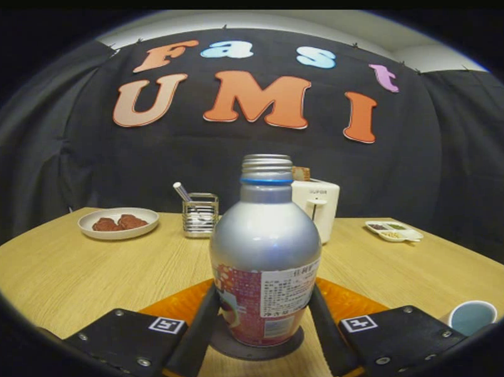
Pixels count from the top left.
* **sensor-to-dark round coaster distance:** 141 mm
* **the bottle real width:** 61 mm
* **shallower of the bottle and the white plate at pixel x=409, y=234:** The bottle
